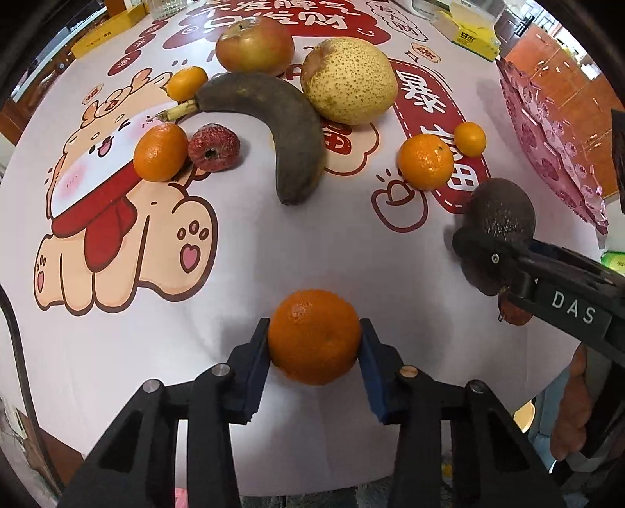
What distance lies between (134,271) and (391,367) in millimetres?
154

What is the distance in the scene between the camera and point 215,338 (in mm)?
124

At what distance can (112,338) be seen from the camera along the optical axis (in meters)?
0.114

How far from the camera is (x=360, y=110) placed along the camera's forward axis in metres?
0.124

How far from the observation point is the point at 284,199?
132mm

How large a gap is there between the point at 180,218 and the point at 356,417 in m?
0.165

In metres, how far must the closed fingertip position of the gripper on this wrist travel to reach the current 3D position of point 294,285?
0.025

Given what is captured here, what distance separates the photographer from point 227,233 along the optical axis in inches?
5.36

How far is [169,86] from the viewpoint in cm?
13.1

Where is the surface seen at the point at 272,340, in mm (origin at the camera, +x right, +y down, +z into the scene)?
(-17, 33, 102)

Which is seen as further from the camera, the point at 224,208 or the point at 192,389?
the point at 224,208

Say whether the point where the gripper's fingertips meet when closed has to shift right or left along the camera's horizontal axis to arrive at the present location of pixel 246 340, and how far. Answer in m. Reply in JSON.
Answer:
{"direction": "left", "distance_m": 0.036}

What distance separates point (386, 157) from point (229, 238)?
0.125 meters

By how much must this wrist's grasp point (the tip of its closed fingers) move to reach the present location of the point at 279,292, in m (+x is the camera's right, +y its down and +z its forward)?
(-0.017, -0.020, 0.003)

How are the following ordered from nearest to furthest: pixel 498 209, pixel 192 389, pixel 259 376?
pixel 192 389
pixel 259 376
pixel 498 209

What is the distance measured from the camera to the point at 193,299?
0.127 meters

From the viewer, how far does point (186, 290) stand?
0.417 ft

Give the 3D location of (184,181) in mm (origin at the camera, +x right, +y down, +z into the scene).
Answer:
(-86, -57, 139)

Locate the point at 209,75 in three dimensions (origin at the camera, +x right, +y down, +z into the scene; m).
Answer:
(-0.098, -0.182, 0.162)

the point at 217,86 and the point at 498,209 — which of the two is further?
the point at 217,86

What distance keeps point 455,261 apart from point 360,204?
0.081 meters

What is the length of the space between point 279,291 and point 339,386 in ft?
0.216

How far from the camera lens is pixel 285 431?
0.385ft

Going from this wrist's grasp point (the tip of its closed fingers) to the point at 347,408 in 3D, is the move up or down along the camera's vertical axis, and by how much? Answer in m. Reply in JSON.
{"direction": "down", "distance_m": 0.051}

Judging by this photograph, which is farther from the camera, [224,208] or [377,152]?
[377,152]

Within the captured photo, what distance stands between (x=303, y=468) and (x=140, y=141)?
0.768 ft

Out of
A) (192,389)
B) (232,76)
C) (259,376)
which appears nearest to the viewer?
(192,389)
